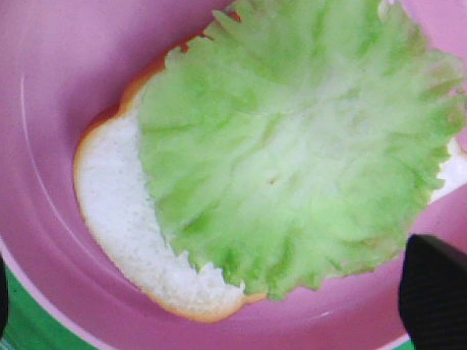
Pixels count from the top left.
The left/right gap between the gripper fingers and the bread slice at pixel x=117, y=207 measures 2.9 cm left.
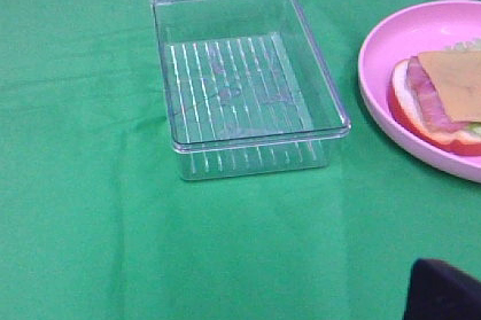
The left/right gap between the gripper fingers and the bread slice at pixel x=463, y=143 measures 22.1 cm right.
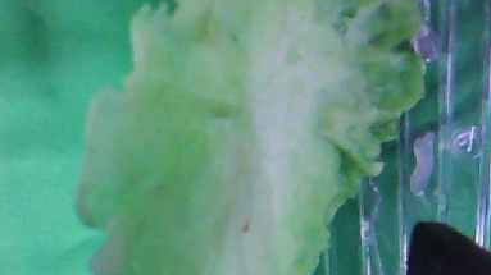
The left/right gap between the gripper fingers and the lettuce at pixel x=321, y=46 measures 3.4 cm right.
